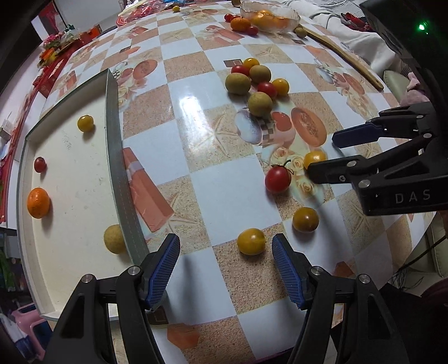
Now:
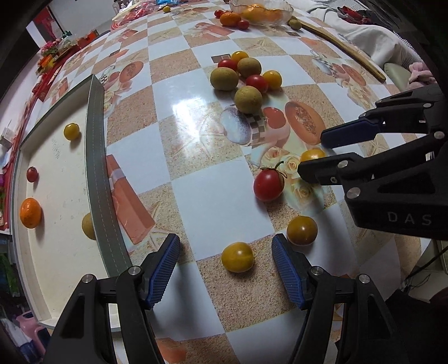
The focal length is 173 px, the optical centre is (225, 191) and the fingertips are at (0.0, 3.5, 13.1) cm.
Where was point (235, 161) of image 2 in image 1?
[248, 159]
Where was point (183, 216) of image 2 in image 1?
[201, 205]
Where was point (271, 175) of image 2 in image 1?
[280, 171]
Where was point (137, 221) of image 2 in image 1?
[156, 210]
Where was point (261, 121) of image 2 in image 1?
[270, 124]
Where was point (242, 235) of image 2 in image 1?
[254, 223]
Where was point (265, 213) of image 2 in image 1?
[273, 204]
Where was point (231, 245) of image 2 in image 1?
[246, 230]
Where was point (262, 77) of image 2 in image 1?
[272, 84]
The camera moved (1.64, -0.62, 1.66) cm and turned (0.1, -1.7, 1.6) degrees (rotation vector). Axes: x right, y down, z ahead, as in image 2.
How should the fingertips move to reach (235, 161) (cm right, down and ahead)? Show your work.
Match in image 1: (248, 159)
Lens distortion: small
Corrected for the turn = (248, 159) rotated by (-0.1, 1.7, -1.6) degrees = (252, 158)
Parallax in x = 252 − 235 = 17 px
Pixels from centre = 252 − 225 = 27 px
Depth = (focal length × move right − pixels from centre × move ahead) ÷ parallax = (173 × 1.64 − 27 × 1.66) ÷ 17 = (283.72 − 44.82) ÷ 17 = 238.9 ÷ 17 = 14.1 cm
Right of the camera = (x − centre x) × depth ÷ focal length = (235 − 225) × 14.1 ÷ 173 = 0.8 cm
Down from the camera = (y − centre y) × depth ÷ focal length = (161 − 191) × 14.1 ÷ 173 = -2.4 cm
Offset = (right, down, depth) − fingertips = (0.8, -2.4, 14.1) − (0.0, 3.5, 13.1) = (0.8, -5.9, 1.0) cm
Would closing now pinch that exact spot? no
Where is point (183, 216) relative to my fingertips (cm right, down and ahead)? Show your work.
Match in image 1: (201, 205)
Lens distortion: small
Corrected for the turn = (201, 205) rotated by (-0.1, 1.7, -1.6) degrees = (207, 206)
Parallax in x = 207 − 183 = 24 px
Pixels from centre = 207 − 225 = -18 px
Depth = (focal length × move right − pixels from centre × move ahead) ÷ parallax = (173 × 1.64 − (-18) × 1.66) ÷ 24 = (283.72 − (-29.88)) ÷ 24 = 313.6 ÷ 24 = 13.1 cm
Right of the camera = (x − centre x) × depth ÷ focal length = (183 − 225) × 13.1 ÷ 173 = -3.2 cm
Down from the camera = (y − centre y) × depth ÷ focal length = (216 − 191) × 13.1 ÷ 173 = 1.9 cm
Offset = (right, down, depth) − fingertips = (-3.2, 1.9, 13.1) − (0.0, 3.5, 13.1) = (-3.2, -1.6, 0.0) cm
Would closing now pinch that exact spot? maybe
